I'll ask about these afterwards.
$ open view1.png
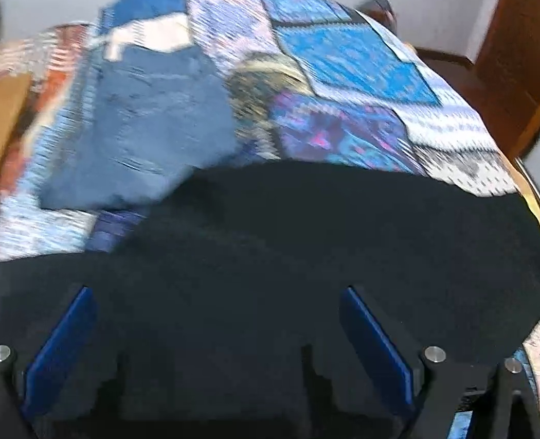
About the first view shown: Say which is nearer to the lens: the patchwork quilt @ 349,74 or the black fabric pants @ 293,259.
The black fabric pants

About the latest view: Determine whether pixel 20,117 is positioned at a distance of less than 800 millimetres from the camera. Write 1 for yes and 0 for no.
1

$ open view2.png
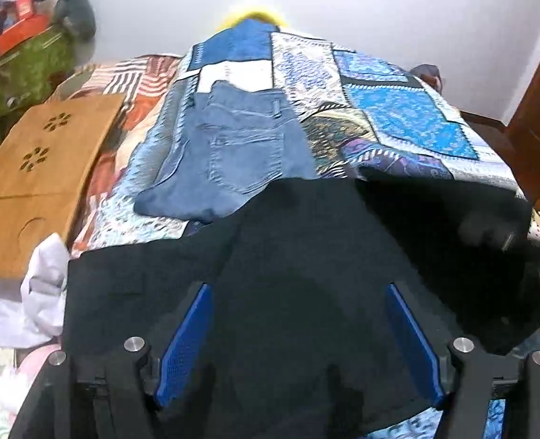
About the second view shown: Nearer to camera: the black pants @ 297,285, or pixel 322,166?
The black pants @ 297,285

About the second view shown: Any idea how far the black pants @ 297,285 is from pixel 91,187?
About 446 millimetres

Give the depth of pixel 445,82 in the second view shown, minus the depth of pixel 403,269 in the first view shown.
1374 millimetres

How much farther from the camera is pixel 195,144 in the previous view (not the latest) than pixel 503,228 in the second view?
201 millimetres

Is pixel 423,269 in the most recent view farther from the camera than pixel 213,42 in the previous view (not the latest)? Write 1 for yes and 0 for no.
0

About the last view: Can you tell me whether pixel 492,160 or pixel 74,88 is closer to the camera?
Pixel 492,160

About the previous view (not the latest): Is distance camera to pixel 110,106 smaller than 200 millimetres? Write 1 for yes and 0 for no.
0

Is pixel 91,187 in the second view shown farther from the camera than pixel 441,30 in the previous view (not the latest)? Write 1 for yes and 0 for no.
0

